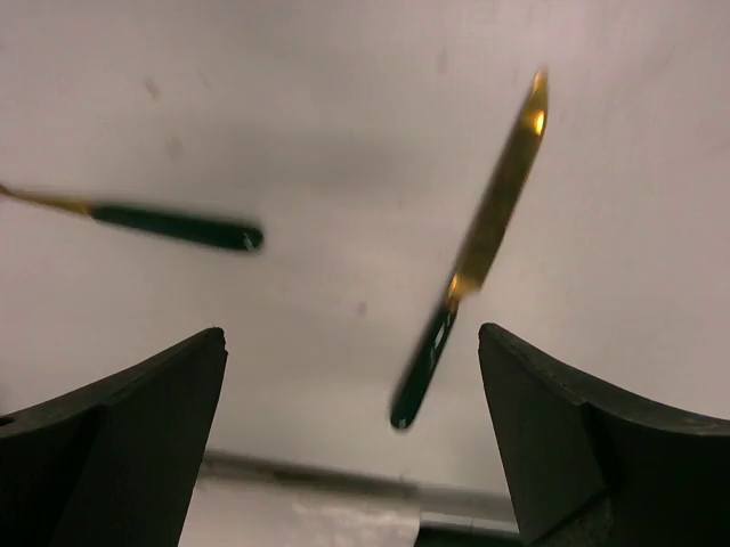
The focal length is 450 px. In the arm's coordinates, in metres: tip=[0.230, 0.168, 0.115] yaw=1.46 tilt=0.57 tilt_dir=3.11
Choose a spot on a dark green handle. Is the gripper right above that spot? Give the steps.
Dark green handle: pixel (419, 373)
Spot straight below the gripper: (365, 265)
Offset right in the image ~ 0.028 m
Offset up in the image ~ -0.064 m
Image right, in the arm's axes = (cos(yaw), sin(yaw)) = (cos(1.46), sin(1.46)) = (0.111, 0.994)
Image up, in the arm's axes = (-sin(yaw), cos(yaw)) = (-0.994, 0.111)
Move = offset right * image right + offset up * image up = 0.028 * (0.111, 0.994) + (-0.064) * (-0.994, 0.111) = (0.067, 0.021) m
Goal = tip + move = (0.230, 0.168) + (0.067, 0.021) = (0.297, 0.189) m
Length of the move = sqrt(0.067**2 + 0.021**2) = 0.070 m
Lined up (within 0.02 m)? 0.070 >= 0.02, so no
